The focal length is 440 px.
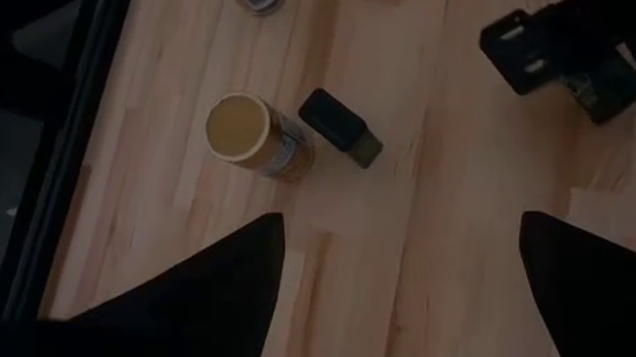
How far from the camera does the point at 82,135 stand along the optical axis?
0.543m

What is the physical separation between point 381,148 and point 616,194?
0.702 feet

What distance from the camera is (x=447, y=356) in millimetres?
384

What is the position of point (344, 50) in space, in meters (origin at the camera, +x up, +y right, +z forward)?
(0.135, 0.029, 0.461)

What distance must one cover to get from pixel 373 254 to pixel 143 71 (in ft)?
1.143

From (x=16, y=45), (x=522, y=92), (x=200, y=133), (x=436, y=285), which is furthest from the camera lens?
(x=16, y=45)

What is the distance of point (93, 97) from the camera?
0.548 m

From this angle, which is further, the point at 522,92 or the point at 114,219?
the point at 114,219

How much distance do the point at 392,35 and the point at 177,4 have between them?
0.887ft

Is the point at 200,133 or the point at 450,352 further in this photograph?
the point at 200,133

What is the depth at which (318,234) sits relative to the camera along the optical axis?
44.0 cm

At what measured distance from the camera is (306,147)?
43.1cm

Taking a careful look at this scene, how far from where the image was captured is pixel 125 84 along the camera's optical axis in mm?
545

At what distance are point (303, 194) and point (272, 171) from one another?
0.058m

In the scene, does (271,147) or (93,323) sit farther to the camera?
(271,147)

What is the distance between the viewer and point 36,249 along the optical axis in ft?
1.737

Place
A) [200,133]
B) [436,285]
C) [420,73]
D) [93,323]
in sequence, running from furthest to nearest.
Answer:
[200,133]
[420,73]
[436,285]
[93,323]

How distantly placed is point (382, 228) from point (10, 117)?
192.3 cm

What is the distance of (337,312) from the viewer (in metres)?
0.422

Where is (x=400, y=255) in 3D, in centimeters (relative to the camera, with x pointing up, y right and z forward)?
(-7.3, 7.8, 41.1)

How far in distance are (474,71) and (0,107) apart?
1.129m

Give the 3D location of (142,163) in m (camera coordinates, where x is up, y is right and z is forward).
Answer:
(0.017, -0.197, 0.519)

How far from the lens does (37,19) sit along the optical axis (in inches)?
71.03
